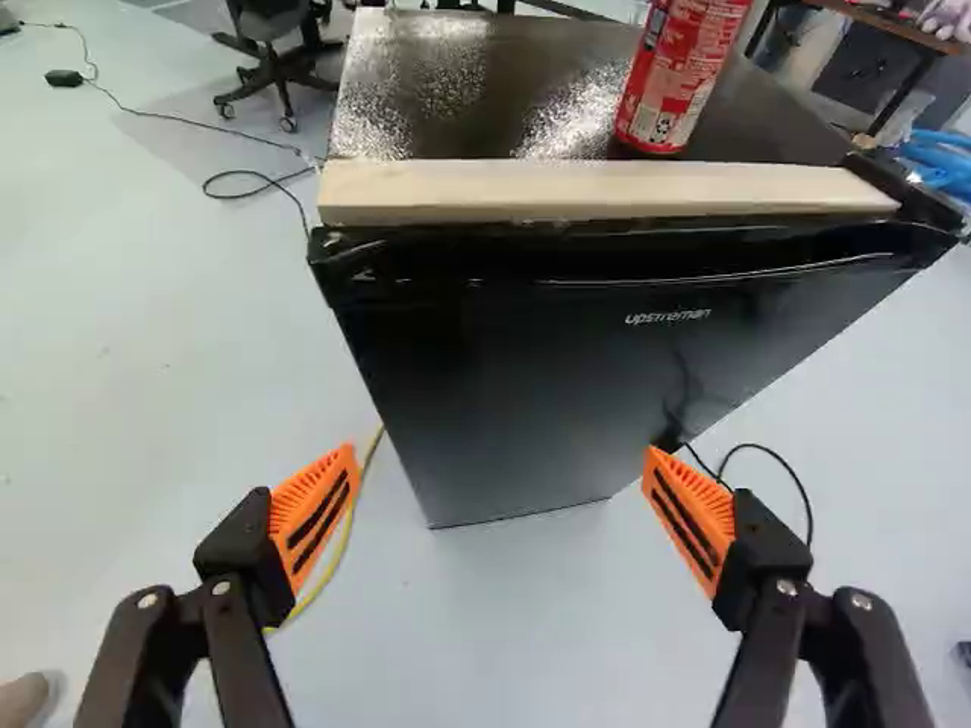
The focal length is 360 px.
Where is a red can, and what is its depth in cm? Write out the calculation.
Pixel: (678, 73)
Endpoints: (639, 49), (715, 84)
Size in pixels = √((715 - 639)² + (84 - 49)²) = 84 px
Real size ≈ 5.5 cm
Distance = focal length · real size / size in pixels = 360 · 5.5 / 84 = 23.6 cm
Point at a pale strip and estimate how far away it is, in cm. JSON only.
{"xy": [607, 188], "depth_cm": 24.9}
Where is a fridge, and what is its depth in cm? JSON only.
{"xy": [516, 366], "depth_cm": 31.7}
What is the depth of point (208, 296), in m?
1.13
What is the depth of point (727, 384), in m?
0.42
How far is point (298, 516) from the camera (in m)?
0.13
